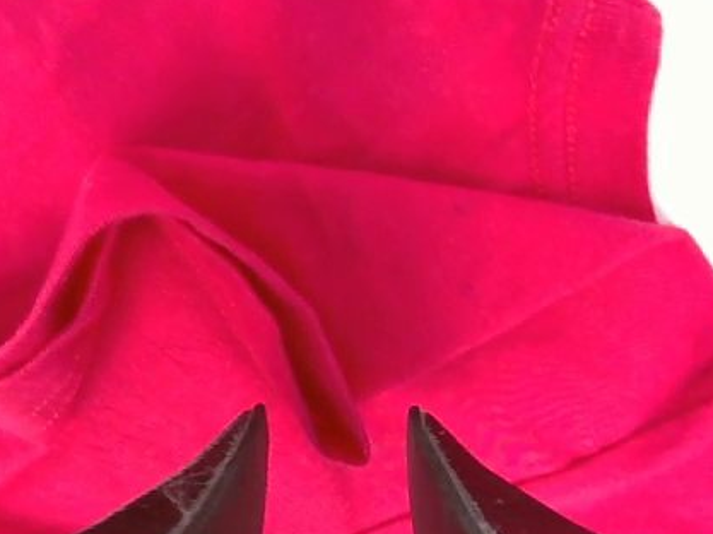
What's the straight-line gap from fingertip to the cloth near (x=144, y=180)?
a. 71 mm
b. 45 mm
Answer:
a
